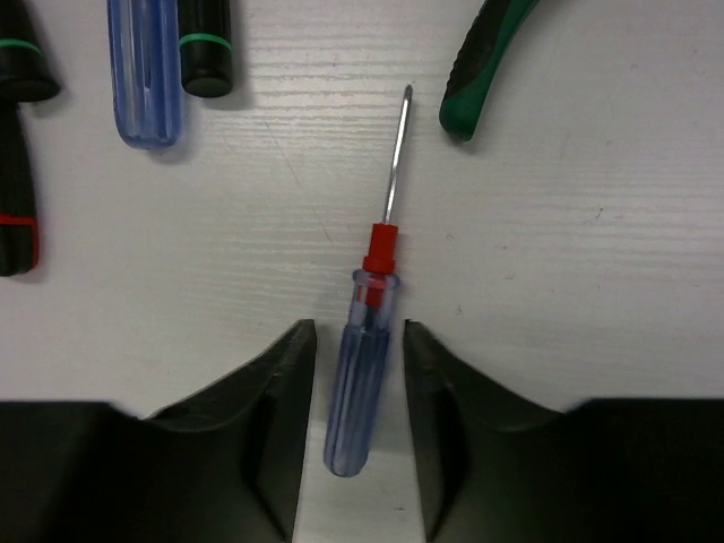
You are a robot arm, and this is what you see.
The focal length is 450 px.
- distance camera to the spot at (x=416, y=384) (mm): 113
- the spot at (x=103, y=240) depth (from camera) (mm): 163
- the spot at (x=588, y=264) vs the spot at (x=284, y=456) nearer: spot at (x=284, y=456)
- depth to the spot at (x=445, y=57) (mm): 143
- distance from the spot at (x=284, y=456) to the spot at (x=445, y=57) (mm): 126
